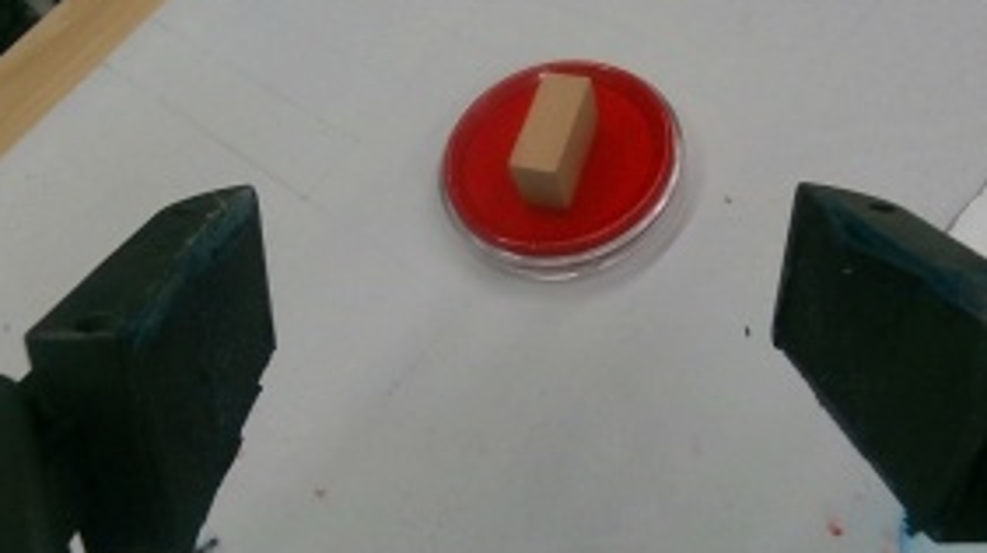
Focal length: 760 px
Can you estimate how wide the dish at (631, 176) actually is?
79 mm
